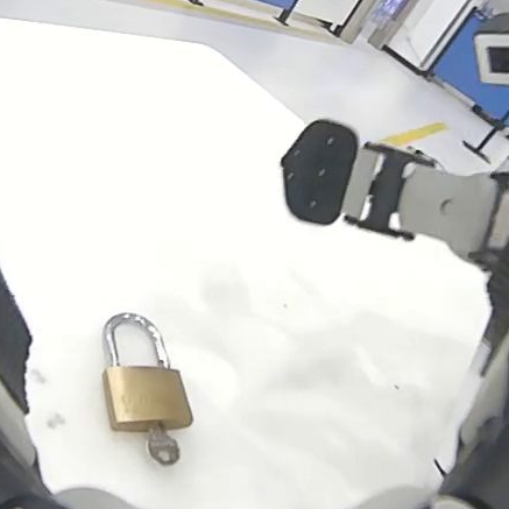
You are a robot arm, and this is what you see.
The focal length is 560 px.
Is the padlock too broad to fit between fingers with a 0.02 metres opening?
Yes

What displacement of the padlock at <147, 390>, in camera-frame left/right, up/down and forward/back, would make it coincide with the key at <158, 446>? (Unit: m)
Right by 0.010 metres, down by 0.023 metres and back by 0.017 metres

